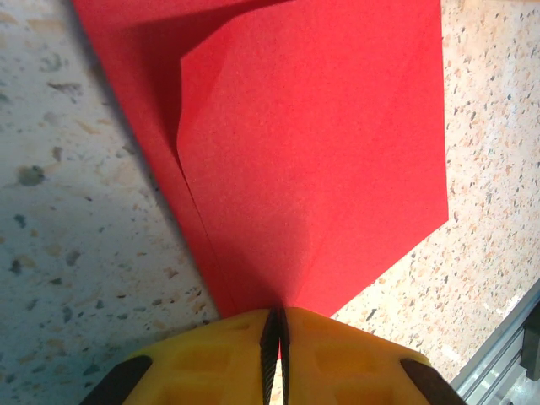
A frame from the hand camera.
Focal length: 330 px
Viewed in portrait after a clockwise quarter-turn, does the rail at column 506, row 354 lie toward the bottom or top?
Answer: Bottom
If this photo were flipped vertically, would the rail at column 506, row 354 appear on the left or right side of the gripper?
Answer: Right
